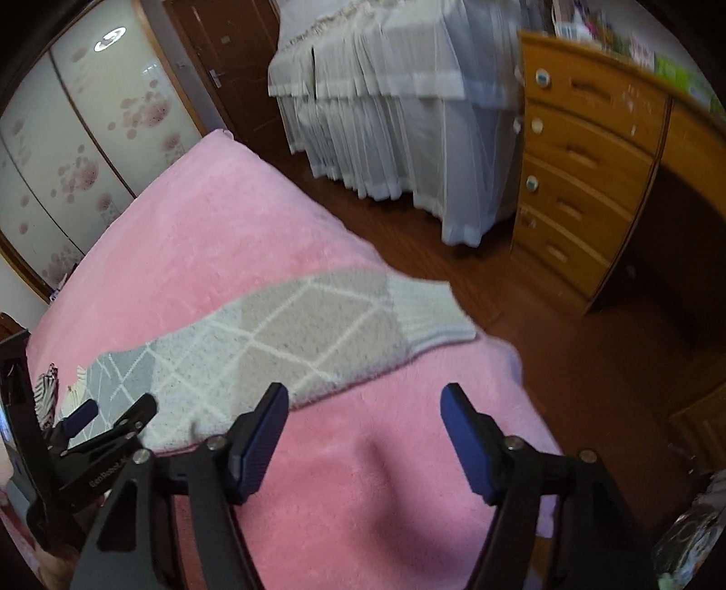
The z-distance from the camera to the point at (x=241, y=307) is two hundred fifty-two millimetres.
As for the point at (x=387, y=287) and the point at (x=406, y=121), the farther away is the point at (x=406, y=121).
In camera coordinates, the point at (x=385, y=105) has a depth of seven hundred one millimetres.
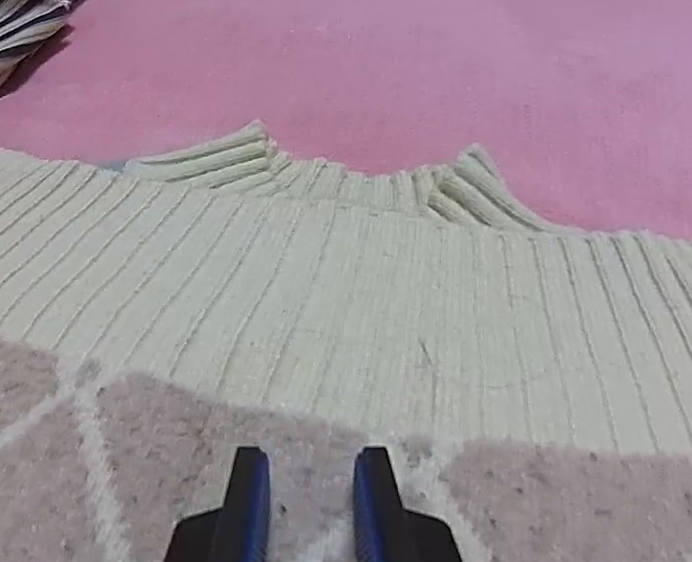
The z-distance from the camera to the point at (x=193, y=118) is two hundred seventy-two millimetres.
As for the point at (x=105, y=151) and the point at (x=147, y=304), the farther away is the point at (x=105, y=151).
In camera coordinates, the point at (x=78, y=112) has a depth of two hundred eighty-six millimetres.
